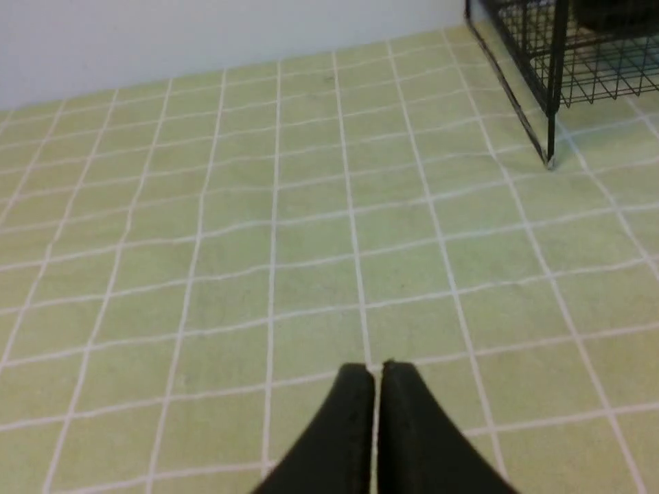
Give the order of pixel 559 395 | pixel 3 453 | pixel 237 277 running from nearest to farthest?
pixel 559 395, pixel 3 453, pixel 237 277

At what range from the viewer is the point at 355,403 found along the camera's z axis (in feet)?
0.32

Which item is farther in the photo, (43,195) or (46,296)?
(43,195)

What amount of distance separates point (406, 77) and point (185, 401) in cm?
31.2

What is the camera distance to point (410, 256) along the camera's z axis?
339 millimetres

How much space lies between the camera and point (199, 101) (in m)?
0.52

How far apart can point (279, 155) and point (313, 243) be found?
0.10m

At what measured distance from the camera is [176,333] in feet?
1.07

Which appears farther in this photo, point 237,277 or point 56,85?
point 56,85

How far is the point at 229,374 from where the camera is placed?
0.30m

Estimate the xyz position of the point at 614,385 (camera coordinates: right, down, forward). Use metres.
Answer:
(0.121, 0.059, 0.258)

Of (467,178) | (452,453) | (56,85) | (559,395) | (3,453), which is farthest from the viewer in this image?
(56,85)

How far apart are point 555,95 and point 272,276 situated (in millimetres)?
188

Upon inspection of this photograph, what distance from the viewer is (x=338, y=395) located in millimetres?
99

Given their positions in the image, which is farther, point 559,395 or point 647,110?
point 647,110

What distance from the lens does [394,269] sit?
0.33m

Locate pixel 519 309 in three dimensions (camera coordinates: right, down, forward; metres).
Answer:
(0.092, 0.031, 0.297)

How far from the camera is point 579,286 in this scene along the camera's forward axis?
0.30 metres

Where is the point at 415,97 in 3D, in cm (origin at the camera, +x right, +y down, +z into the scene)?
(6.5, -11.2, 46.4)

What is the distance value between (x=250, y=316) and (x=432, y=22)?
342 mm

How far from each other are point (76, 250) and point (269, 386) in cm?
17.7

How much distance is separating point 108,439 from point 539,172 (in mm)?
277

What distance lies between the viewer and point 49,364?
325 mm
